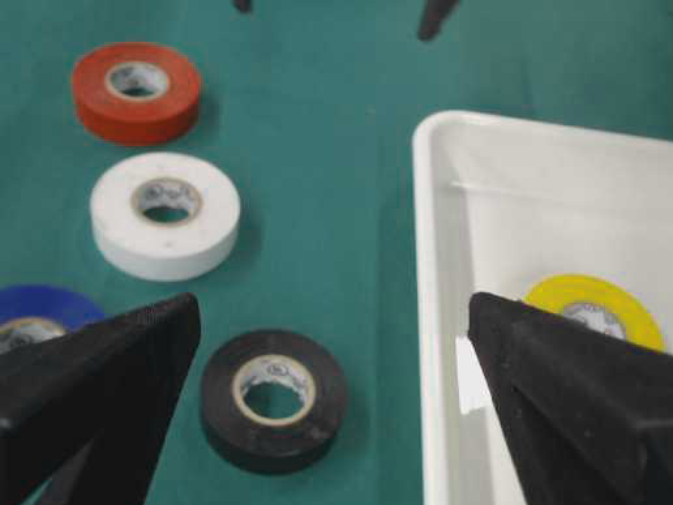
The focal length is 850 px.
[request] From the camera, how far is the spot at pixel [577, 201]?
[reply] The spot at pixel [577, 201] sits about 51.4 centimeters away.
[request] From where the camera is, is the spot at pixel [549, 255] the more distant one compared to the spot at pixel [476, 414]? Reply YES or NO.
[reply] YES.
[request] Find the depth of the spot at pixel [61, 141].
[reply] It's 47.8 centimeters away.
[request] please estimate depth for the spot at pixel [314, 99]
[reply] 54.1 centimeters.
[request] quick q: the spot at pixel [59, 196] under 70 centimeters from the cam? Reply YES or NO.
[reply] YES.
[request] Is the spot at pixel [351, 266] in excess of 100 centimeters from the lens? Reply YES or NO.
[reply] NO.
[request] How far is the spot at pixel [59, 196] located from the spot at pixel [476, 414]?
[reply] Somewhere around 24.4 centimeters.
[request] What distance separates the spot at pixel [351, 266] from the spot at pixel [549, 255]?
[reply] I'd say 11.8 centimeters.
